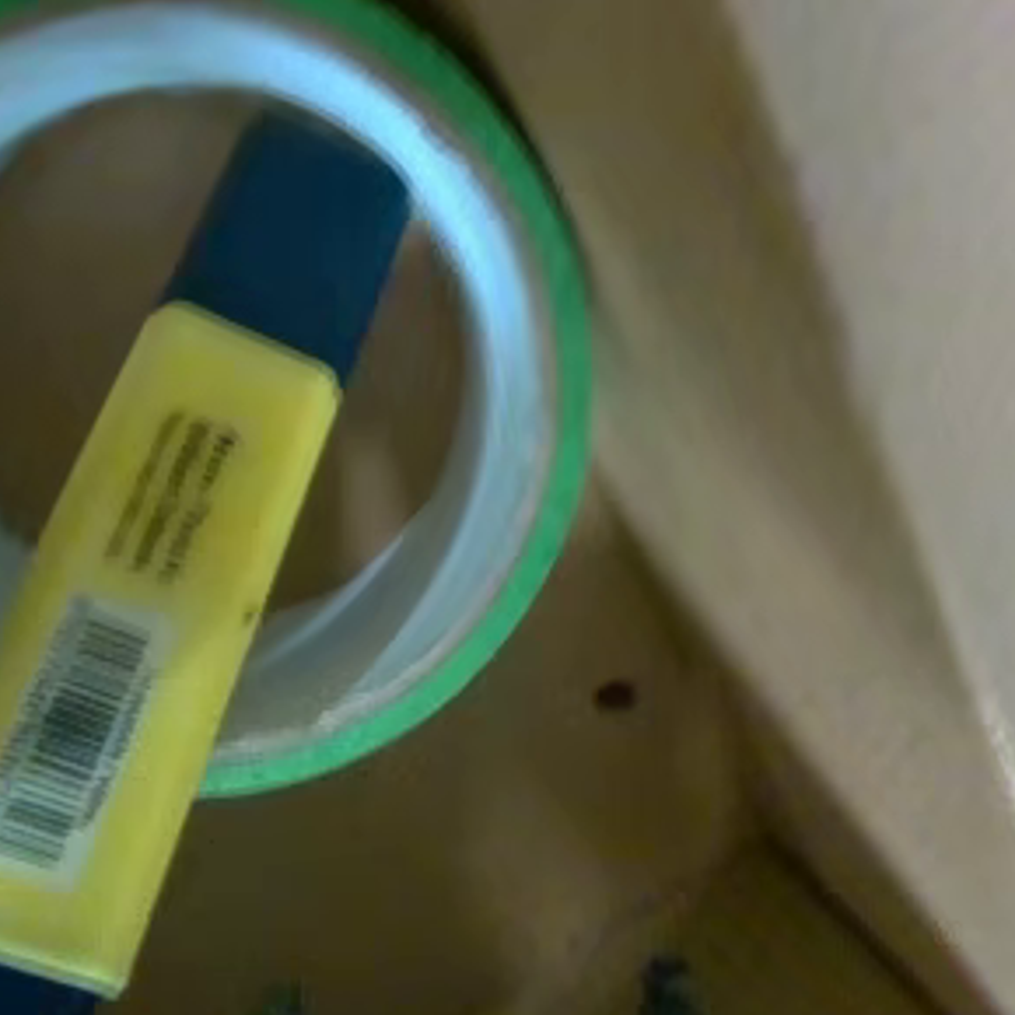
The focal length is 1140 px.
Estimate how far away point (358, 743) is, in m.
0.14
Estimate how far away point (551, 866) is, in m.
0.20
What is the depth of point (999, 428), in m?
0.11
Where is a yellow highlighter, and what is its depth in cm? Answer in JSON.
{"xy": [8, 904], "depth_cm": 10.7}
